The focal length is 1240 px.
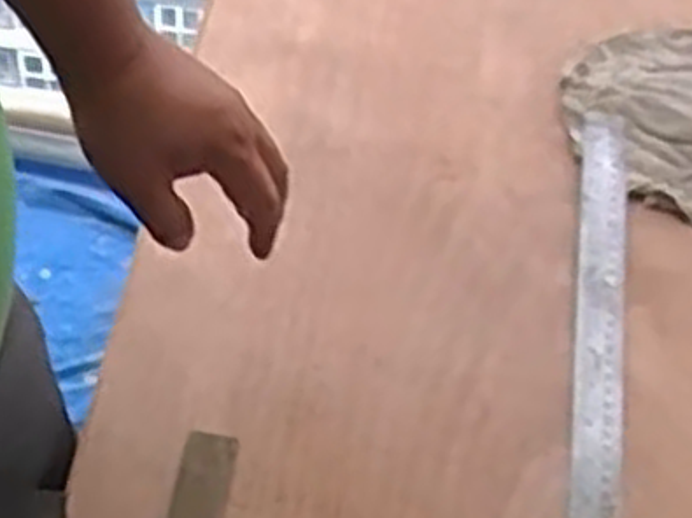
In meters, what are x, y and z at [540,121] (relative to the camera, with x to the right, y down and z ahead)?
(0.130, -0.093, 0.879)

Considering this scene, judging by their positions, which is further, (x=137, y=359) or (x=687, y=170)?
(x=687, y=170)

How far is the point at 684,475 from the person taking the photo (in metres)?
0.70

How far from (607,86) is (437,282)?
0.700 ft

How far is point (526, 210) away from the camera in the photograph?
0.82m

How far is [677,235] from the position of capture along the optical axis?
0.82m

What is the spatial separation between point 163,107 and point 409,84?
1.135 ft

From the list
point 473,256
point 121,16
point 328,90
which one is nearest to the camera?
point 121,16

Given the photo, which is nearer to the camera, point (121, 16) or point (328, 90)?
point (121, 16)

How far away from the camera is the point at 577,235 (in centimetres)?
81.3

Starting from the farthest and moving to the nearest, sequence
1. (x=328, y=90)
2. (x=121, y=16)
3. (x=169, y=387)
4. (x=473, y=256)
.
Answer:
(x=328, y=90)
(x=473, y=256)
(x=169, y=387)
(x=121, y=16)

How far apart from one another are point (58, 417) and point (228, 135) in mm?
231

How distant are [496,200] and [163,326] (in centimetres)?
23.6

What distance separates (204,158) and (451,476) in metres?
0.23

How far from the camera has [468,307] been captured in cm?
76.6

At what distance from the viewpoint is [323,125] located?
86.6 centimetres

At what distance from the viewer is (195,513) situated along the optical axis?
2.152 ft

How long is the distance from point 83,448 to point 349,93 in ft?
1.10

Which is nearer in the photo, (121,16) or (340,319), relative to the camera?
(121,16)

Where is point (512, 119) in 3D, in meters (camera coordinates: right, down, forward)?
(0.112, -0.095, 0.882)

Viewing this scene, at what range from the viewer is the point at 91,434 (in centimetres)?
68.3

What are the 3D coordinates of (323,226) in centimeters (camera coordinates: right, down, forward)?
(-1.5, -2.1, 80.6)

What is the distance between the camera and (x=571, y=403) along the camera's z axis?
28.78 inches
